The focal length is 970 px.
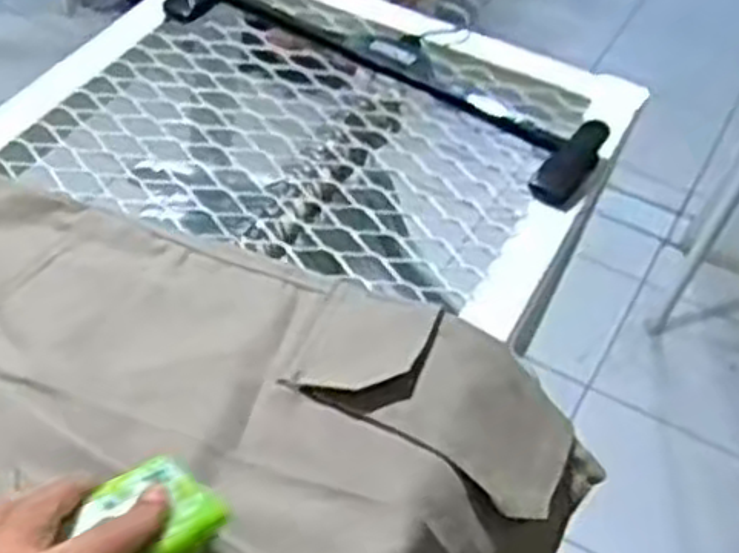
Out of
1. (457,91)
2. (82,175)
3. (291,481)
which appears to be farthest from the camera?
(457,91)

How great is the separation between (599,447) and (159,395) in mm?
1790

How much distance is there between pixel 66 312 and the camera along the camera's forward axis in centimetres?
53.7

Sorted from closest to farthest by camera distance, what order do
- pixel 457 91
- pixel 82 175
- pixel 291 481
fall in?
1. pixel 291 481
2. pixel 82 175
3. pixel 457 91

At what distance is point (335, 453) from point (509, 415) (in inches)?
4.39

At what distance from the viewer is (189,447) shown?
0.489 m

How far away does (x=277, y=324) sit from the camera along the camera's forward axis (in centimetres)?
56.0

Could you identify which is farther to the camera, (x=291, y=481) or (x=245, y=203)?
(x=245, y=203)

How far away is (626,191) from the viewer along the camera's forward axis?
101.04 inches

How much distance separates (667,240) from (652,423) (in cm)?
51.8

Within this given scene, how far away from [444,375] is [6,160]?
0.331 meters

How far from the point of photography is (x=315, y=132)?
2.381ft

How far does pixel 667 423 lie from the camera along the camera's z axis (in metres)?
2.168

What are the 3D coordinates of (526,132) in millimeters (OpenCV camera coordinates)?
(108, -99, 739)

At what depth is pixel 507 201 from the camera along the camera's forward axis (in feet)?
2.282

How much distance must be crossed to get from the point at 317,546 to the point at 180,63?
430 mm

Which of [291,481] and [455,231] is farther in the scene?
[455,231]

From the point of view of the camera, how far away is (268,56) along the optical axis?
2.562 ft

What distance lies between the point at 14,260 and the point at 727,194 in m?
1.883

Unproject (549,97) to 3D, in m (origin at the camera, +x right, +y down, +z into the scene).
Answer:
(0.132, -0.133, 0.796)

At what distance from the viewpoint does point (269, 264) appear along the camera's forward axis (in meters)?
0.607

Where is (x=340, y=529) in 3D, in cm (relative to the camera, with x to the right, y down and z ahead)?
(-1.4, 12.5, 47.4)

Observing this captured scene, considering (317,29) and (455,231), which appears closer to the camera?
(455,231)
